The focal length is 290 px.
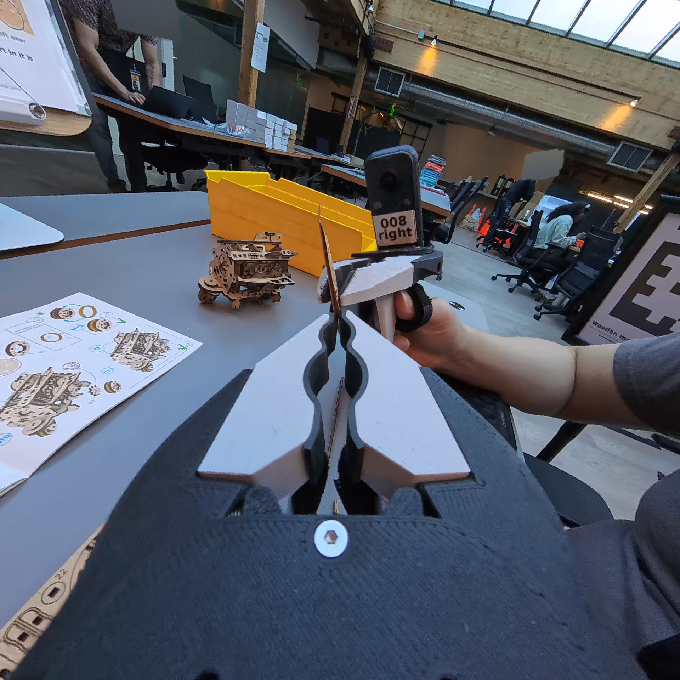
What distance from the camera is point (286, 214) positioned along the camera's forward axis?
0.457 meters

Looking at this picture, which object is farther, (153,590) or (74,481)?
(74,481)

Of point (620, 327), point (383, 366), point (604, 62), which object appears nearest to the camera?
point (383, 366)

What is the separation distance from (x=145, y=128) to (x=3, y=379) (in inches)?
106.86

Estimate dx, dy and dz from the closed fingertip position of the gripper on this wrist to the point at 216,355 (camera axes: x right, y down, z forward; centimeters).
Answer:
(-12.1, 2.9, 12.9)

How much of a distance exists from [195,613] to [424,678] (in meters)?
0.033

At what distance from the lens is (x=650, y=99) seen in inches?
189.40

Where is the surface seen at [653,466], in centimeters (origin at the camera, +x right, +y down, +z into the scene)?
(179.1, 72.2, 163.2)

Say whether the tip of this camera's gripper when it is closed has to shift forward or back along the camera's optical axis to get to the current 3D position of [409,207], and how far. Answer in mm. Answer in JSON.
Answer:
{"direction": "forward", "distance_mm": 101}

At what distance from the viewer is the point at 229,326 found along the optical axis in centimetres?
32.2

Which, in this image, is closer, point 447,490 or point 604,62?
point 447,490

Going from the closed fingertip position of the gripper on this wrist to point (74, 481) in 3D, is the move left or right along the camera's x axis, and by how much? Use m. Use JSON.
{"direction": "left", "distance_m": 0.154}

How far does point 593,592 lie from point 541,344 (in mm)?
240

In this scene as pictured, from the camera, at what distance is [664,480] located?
25.9 cm

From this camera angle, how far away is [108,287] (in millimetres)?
317

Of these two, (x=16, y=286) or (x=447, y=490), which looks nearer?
(x=447, y=490)

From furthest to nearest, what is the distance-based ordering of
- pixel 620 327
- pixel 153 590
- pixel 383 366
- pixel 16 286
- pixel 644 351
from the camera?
1. pixel 620 327
2. pixel 644 351
3. pixel 16 286
4. pixel 383 366
5. pixel 153 590

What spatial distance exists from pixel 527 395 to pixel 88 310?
0.481 metres

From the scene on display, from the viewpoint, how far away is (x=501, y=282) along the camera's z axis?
4.211m

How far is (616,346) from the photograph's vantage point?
33.5cm

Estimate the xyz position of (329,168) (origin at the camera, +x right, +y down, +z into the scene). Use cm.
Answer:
(-5.5, -94.0, 156.7)

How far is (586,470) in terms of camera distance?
144.0 centimetres

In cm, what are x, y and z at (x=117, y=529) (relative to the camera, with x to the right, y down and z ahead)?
(-4.3, 3.7, 5.5)

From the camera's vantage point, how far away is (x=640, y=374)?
0.296 meters

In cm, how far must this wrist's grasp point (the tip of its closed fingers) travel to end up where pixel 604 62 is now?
795.5

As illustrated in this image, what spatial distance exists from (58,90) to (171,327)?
28.1cm
